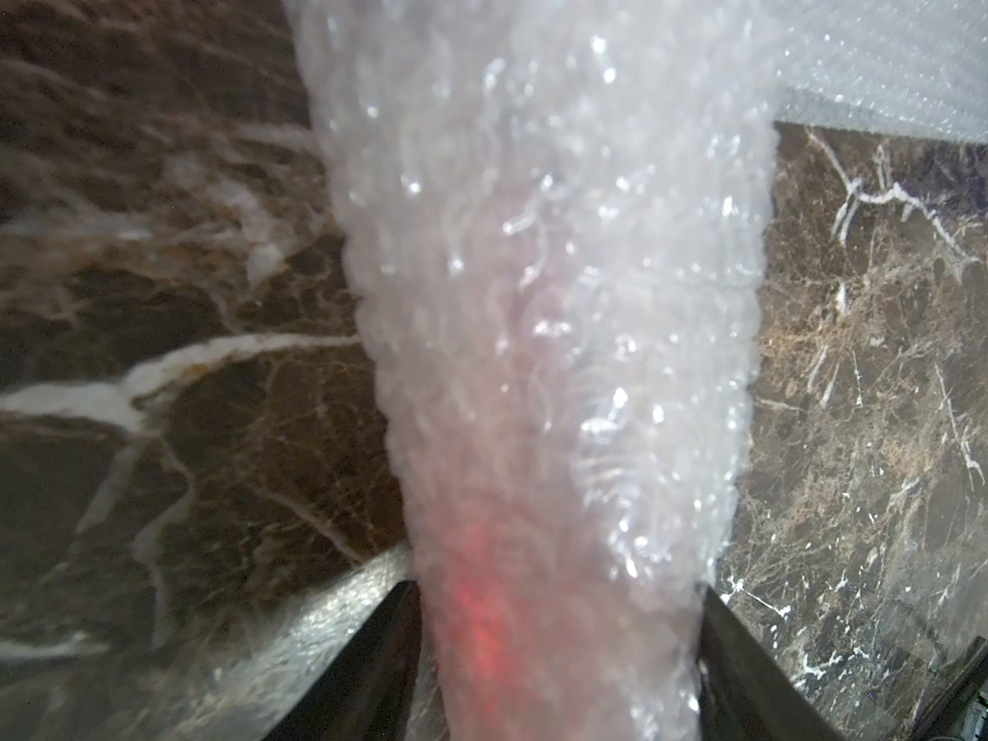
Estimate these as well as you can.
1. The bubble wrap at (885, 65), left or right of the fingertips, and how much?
Right 15.2 cm
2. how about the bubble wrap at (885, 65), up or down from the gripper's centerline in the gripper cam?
Up
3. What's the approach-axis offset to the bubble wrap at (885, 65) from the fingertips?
Approx. 16.3 cm
